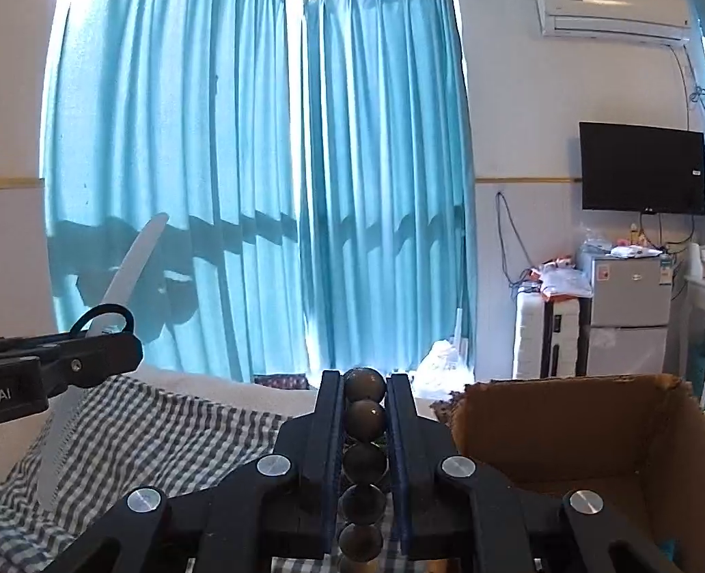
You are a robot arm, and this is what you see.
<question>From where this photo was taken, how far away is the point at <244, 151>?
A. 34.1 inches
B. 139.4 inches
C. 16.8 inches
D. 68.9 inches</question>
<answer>D</answer>
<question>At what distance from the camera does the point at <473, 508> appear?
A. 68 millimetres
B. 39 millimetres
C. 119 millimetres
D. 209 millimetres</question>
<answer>A</answer>
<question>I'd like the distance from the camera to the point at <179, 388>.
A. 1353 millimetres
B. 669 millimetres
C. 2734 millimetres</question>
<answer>B</answer>
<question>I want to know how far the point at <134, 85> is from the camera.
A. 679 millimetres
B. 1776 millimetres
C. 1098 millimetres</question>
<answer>C</answer>
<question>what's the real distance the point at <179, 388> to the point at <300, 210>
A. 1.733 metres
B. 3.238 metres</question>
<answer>A</answer>
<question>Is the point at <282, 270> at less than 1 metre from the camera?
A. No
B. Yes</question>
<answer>A</answer>
